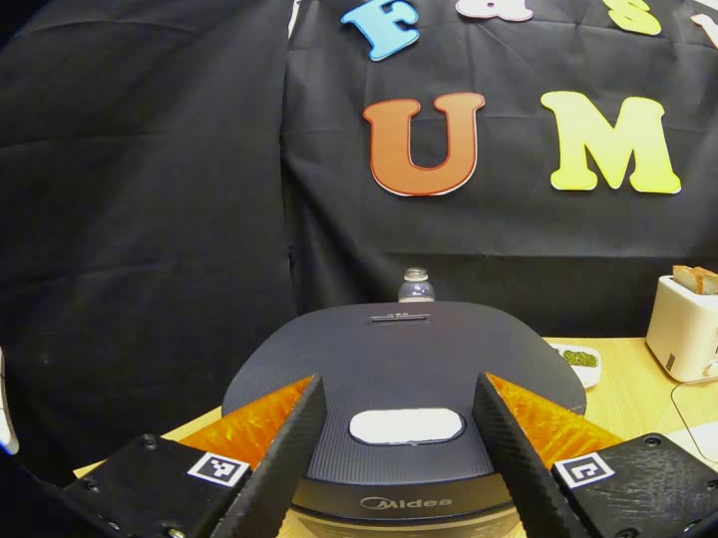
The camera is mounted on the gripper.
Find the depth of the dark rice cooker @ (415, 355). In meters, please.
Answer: I'd estimate 0.198 m.
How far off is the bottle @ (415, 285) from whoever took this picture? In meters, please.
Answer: I'd say 0.500 m.
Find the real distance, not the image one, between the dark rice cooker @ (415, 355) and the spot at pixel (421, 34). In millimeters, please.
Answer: Straight line: 942 mm.
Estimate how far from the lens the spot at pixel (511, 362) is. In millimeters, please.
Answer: Roughly 173 mm from the viewpoint.
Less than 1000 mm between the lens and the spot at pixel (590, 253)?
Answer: Yes.
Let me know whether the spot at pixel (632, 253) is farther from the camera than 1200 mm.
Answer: No.
